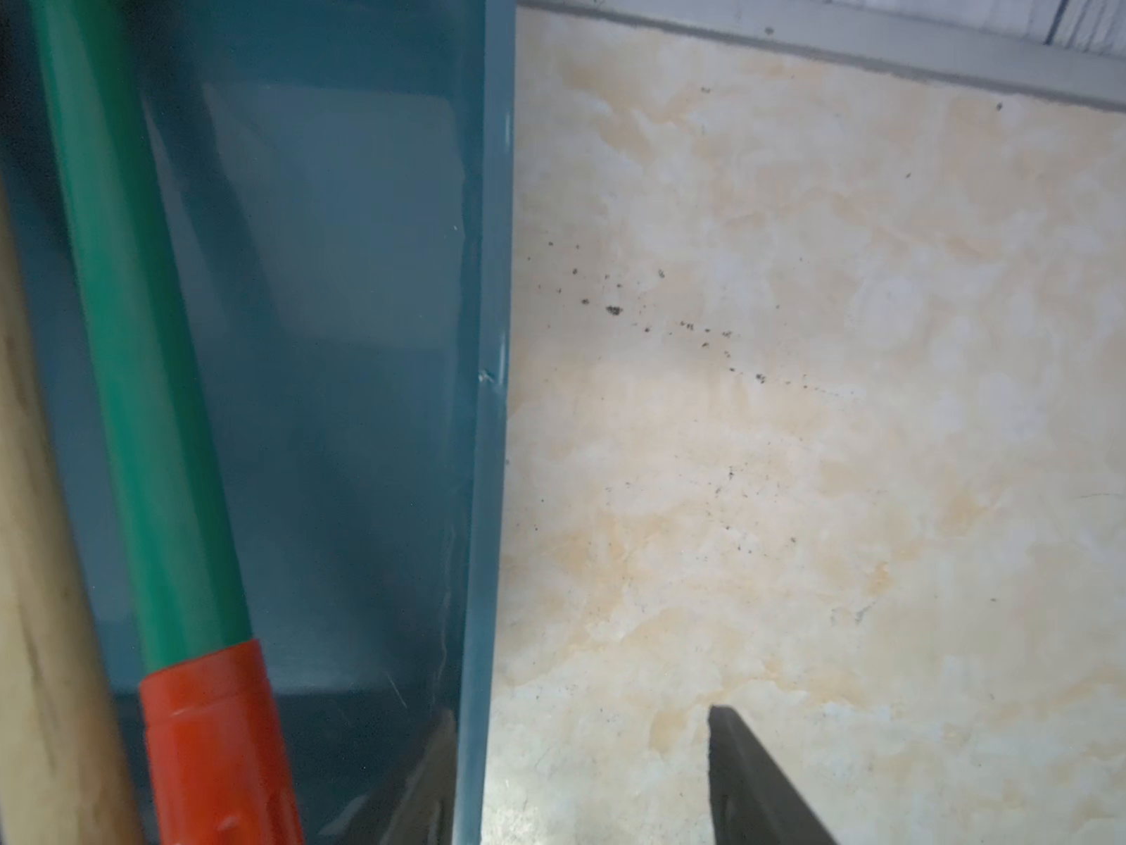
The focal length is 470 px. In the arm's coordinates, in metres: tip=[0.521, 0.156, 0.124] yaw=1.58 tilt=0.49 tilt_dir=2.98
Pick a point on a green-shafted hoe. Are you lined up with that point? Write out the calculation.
Green-shafted hoe: pixel (131, 365)
Going straight down, the gripper lands at: (567, 578)
Error right in the image ≈ -0.117 m
Error up in the image ≈ 0.069 m
Image right, in the arm's axes = (cos(yaw), sin(yaw)) = (cos(1.58), sin(1.58)) = (-0.009, 1.000)
Image up, in the arm's axes = (-sin(yaw), cos(yaw)) = (-1.000, -0.009)
Move = error right * image right + error up * image up = -0.117 * (-0.009, 1.000) + 0.069 * (-1.000, -0.009) = (-0.068, -0.118) m
New position = tip + move = (0.521, 0.156) + (-0.068, -0.118) = (0.453, 0.038) m
Distance to move = sqrt((-0.068)^2 + (-0.118)^2) = 0.136 m
Lined up (within 0.02 m)? 0.136 >= 0.02, so no
